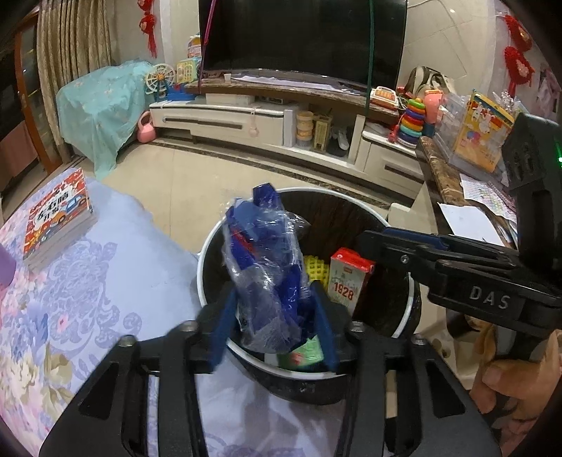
(1) How far does the camera sit from point 321,263, in centimetres?
Solution: 28.3
(2) What is the distance between the camera and point 125,177, in centimetres?
Solution: 122.4
(3) How far apart are point 103,307 and point 321,263 in real space, point to point, in centimetres?
Solution: 27.3
(4) Who's farther from the camera here, point 435,200 or point 249,154?
Solution: point 249,154
(5) Need the farther of point 256,372 and point 103,307 from the camera.
Solution: point 103,307
